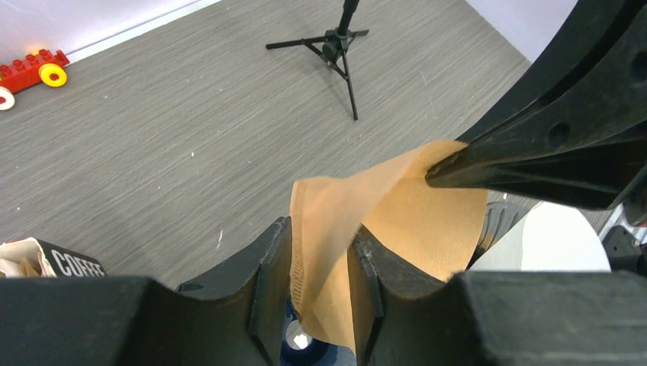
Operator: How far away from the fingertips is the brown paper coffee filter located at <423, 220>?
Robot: I estimate 6.7 cm.
